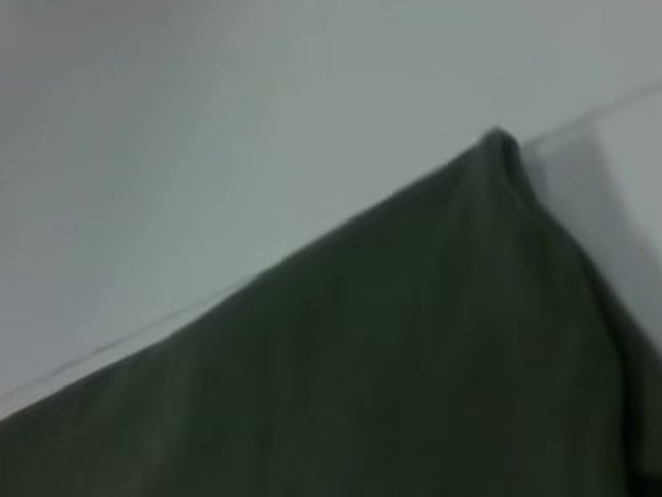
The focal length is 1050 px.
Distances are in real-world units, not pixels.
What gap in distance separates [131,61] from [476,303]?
437 millimetres

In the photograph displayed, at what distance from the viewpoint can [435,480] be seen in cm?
32.4

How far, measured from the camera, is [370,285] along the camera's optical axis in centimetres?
40.3

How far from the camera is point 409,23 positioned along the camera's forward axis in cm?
51.0

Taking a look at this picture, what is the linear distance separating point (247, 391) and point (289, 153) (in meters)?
0.140

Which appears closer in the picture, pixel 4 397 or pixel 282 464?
pixel 282 464

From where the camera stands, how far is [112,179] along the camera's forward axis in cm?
62.8

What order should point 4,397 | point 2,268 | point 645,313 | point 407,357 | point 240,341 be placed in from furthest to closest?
point 2,268 → point 4,397 → point 240,341 → point 407,357 → point 645,313

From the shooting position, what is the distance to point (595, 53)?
405mm

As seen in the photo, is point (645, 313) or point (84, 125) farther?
point (84, 125)

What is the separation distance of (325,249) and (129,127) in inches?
10.35

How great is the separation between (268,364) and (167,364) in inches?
2.70

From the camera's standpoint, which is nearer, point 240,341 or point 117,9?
point 240,341

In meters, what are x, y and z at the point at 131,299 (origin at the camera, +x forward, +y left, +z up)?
(0.525, 0.100, -0.026)

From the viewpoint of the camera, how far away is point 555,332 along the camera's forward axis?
12.86 inches

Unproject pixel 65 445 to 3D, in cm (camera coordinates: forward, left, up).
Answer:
(47.9, 12.2, -9.1)

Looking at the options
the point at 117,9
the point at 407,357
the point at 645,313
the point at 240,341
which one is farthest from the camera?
the point at 117,9

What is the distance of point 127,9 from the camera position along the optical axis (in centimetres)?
79.6

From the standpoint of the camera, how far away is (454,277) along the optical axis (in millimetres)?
374

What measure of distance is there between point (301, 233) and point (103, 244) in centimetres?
16.8

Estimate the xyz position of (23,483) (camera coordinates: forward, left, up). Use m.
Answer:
(0.482, 0.142, -0.109)

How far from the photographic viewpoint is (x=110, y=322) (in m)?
0.526

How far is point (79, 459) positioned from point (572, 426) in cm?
24.8
